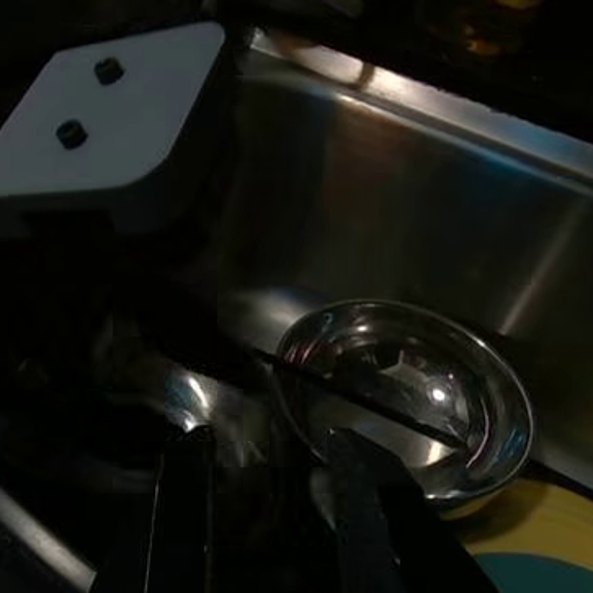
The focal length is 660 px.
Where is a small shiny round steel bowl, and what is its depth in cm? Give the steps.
Location: (397, 353)
Edges: (281, 344), (528, 453)
Size in the image = sqrt((528 - 281)^2 + (453 - 344)^2) = 270 px
Real size: about 16.8 cm
Distance = focal length * real size / size in the image = 660 * 16.8 / 270 = 41.1 cm
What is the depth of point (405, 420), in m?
0.433
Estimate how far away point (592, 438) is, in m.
0.450
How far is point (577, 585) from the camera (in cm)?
35.8
